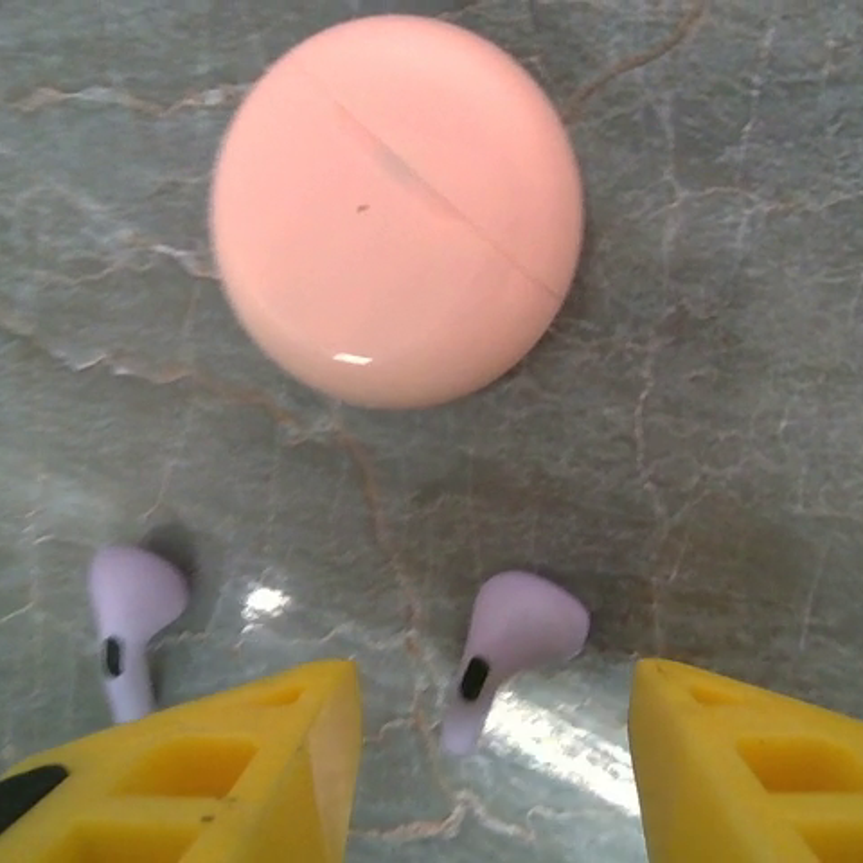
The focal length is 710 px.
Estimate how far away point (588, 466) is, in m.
0.103
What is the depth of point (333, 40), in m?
0.085
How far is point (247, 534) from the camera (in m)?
0.116
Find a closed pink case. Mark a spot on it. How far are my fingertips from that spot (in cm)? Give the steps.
Where the fingertips would meet: pixel (495, 689), depth ≈ 9.3 cm
Closed pink case: pixel (398, 205), depth ≈ 8.4 cm
Ahead = object depth - fingertip depth = 8.4 - 9.3 = -0.9 cm
Right of the fingertips ≈ -1.2 cm
Down from the fingertips ≈ -6.2 cm
Straight-line distance = √(ahead² + right² + down²) = √((-0.9)² + (-1.2)² + (-6.2)²) = 6.4 cm
